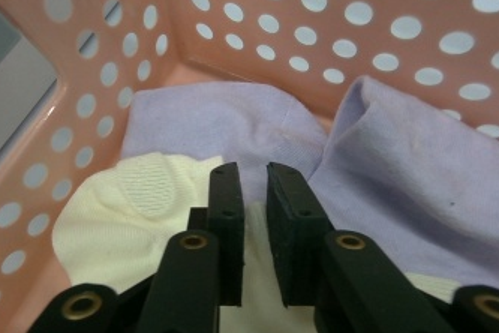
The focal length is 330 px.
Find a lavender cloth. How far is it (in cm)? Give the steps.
Pixel: (243, 122)
Edge pixels: (136, 99), (316, 164)
Apparent size = sqrt((316 - 136)^2 + (164 - 99)^2) = 191 px
Physical size: about 7.8 cm
Distance = focal length * physical size / apparent size = 330 * 7.8 / 191 = 13.5 cm
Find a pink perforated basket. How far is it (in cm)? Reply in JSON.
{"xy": [447, 44], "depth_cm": 9.8}
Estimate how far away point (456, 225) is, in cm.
10.1
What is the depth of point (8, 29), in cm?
8.4
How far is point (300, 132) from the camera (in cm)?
12.9
